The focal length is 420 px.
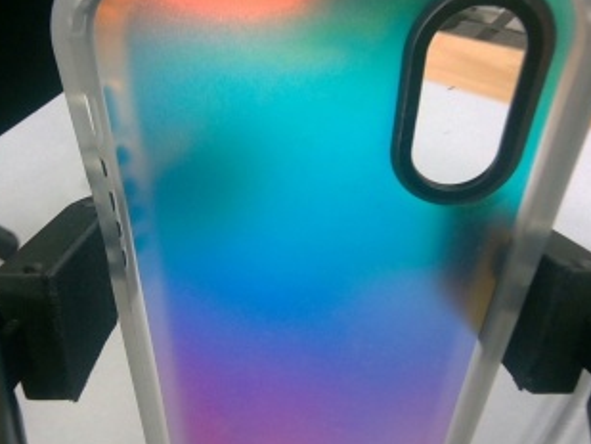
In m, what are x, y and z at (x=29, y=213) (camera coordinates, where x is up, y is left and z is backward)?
(0.008, 0.256, -0.375)

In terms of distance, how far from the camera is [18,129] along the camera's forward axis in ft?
1.529

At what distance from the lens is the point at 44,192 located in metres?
0.391

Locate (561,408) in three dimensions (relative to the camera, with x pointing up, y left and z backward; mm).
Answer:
(-94, -133, -223)

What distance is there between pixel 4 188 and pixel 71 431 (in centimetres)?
28.0

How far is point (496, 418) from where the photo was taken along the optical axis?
22.5 cm

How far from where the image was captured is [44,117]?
47.1 cm

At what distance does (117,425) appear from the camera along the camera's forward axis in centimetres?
24.9

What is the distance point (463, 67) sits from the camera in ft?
1.403

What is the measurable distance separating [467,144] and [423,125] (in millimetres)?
40

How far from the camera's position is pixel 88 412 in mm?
257

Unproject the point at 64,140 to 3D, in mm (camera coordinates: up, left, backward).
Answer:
(90, 257, -436)

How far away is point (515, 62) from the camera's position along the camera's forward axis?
0.419 metres

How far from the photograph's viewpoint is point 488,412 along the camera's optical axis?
0.228m
